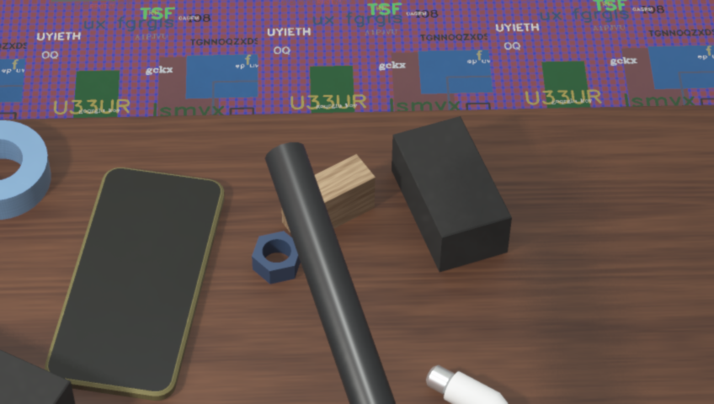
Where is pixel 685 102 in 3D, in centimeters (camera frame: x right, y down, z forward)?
(39.4, -11.9, 233.5)

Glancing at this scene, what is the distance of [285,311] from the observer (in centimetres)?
112.0

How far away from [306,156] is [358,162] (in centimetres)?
13.9

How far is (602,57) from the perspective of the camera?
237.7cm

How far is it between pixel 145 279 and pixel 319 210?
0.558 feet

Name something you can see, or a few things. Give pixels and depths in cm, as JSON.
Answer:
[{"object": "plug", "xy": [461, 388], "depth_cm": 107.1}, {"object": "box", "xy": [450, 194], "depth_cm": 112.8}]

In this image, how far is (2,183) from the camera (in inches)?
45.28

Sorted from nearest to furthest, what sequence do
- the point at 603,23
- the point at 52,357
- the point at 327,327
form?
the point at 327,327 < the point at 52,357 < the point at 603,23

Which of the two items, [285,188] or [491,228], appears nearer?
[285,188]

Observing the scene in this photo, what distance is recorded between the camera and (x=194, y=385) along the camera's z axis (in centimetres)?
109.0

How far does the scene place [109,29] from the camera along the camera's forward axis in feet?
7.862

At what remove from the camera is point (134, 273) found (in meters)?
1.125

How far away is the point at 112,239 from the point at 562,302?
0.867 feet

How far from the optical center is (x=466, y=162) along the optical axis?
114.2 centimetres

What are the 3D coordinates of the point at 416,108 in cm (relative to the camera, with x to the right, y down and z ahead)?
(7.1, -11.1, 232.5)

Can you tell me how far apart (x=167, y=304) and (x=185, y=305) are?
0.033ft

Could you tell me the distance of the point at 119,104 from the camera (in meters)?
2.324

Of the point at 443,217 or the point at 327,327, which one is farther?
the point at 443,217
